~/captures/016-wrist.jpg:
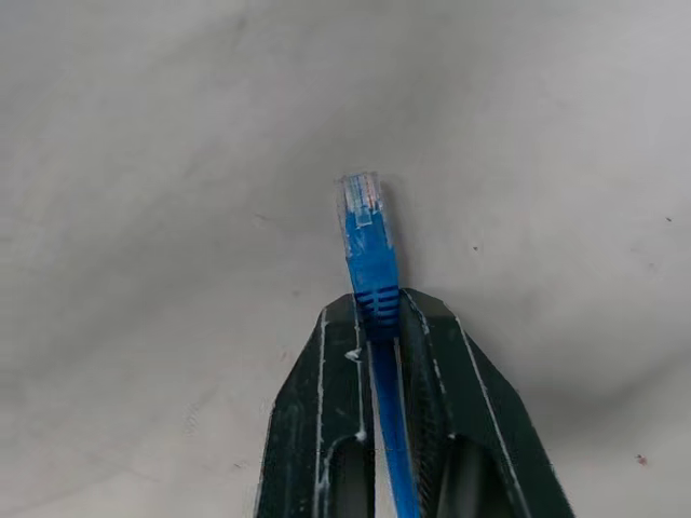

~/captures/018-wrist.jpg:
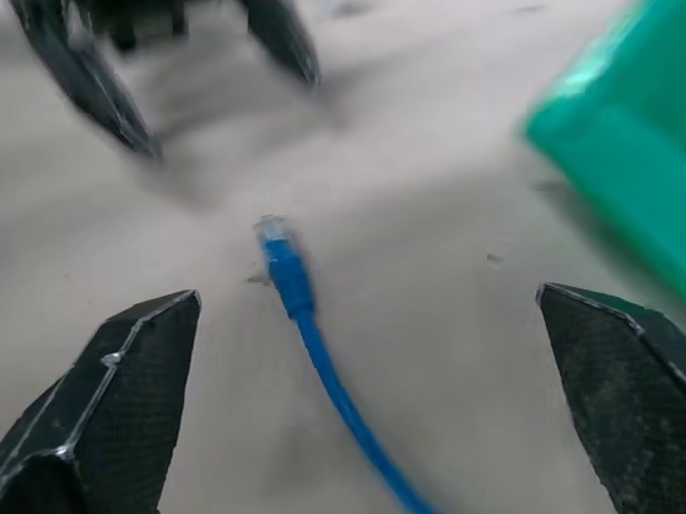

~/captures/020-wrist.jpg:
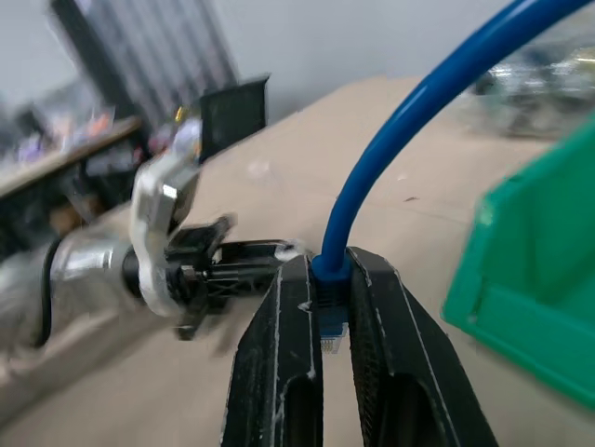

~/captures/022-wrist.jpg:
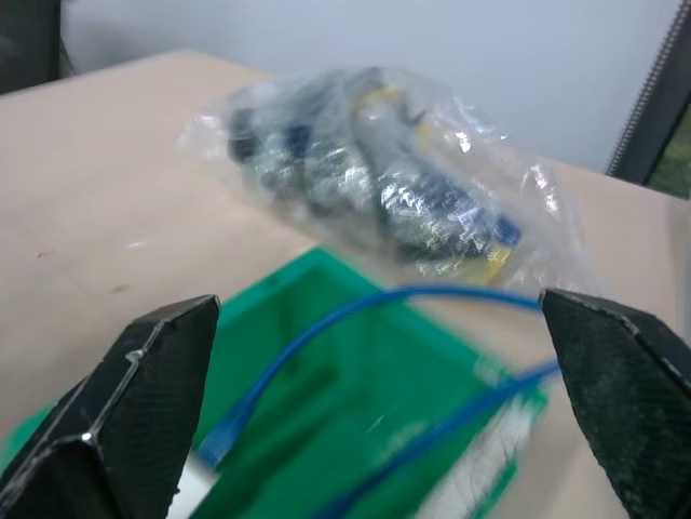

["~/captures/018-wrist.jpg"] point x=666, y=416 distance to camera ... 6.6 centimeters
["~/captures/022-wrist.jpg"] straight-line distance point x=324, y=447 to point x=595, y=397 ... 14.9 centimeters
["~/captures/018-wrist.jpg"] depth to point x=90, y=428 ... 5.9 centimeters
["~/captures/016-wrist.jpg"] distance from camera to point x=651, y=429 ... 9.0 centimeters
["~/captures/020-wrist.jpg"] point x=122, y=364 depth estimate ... 27.4 centimeters
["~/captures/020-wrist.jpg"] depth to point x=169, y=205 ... 22.2 centimeters
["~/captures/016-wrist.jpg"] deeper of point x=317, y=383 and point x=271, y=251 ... point x=271, y=251
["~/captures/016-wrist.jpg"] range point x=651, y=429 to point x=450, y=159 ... 7.5 centimeters
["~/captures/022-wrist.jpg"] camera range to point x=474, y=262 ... 29.0 centimeters
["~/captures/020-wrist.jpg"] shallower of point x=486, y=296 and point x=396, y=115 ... point x=396, y=115
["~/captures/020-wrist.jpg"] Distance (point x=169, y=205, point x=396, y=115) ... 18.2 centimeters
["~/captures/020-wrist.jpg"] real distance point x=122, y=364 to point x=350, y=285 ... 25.4 centimeters
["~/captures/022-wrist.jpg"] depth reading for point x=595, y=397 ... 7.8 centimeters
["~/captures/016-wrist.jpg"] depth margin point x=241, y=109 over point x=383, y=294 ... 2.3 centimeters
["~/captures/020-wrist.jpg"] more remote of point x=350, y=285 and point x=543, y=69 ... point x=543, y=69
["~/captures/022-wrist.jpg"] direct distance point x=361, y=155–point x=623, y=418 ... 27.6 centimeters
